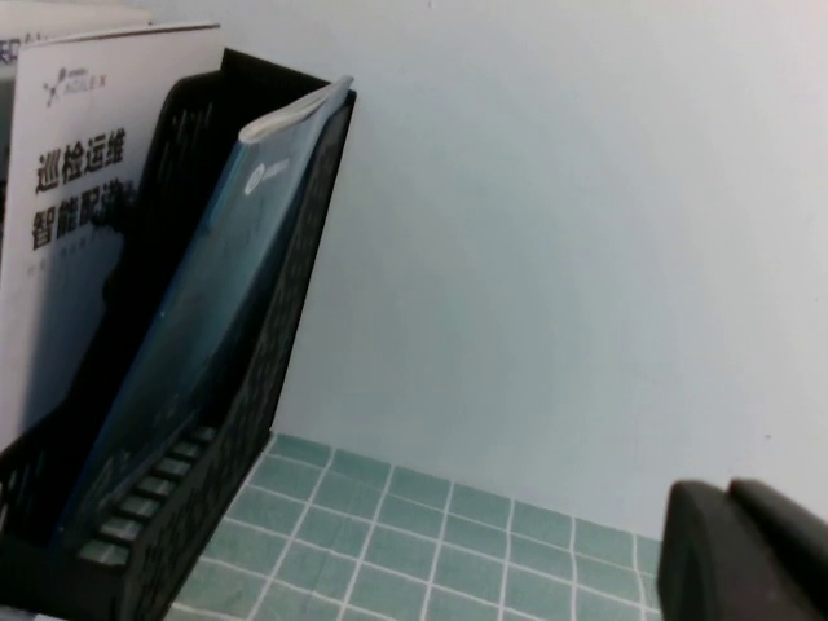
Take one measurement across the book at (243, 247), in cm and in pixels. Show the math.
Actual span ≈ 25.6 cm
Edges: (132, 484), (318, 90)
Span in pixels = √((318 − 132)² + (484 − 90)²) = 436 px
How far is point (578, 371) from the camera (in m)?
0.548
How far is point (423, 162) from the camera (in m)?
0.509
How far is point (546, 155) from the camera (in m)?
0.495
